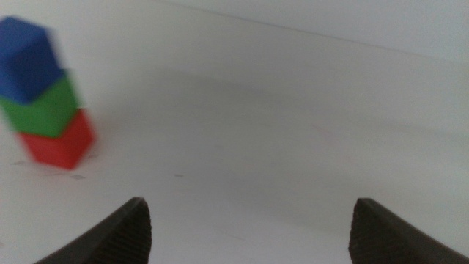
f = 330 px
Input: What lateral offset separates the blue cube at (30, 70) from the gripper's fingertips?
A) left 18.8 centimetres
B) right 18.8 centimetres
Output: A) left 18.8 centimetres
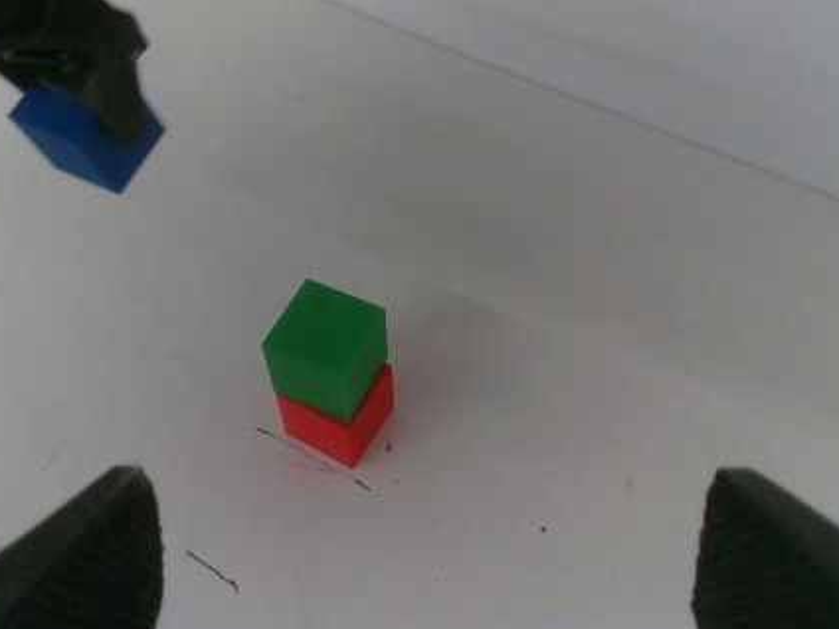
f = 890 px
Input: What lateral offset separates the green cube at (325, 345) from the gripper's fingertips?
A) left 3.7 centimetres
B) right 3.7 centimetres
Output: A) left 3.7 centimetres
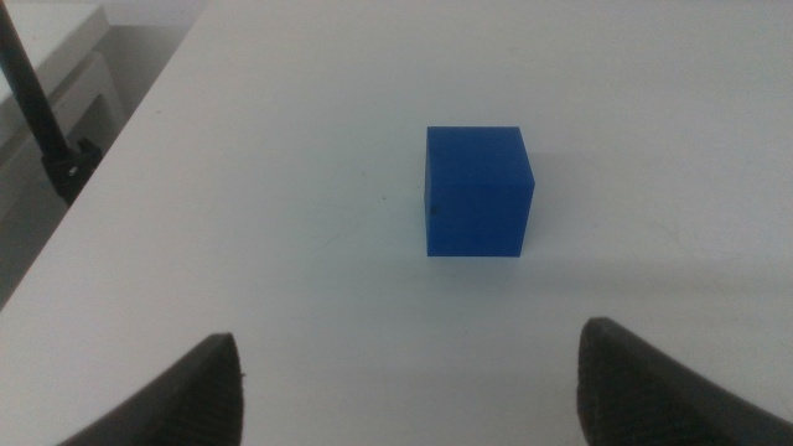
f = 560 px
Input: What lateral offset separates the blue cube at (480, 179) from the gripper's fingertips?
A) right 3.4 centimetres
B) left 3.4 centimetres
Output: A) right 3.4 centimetres
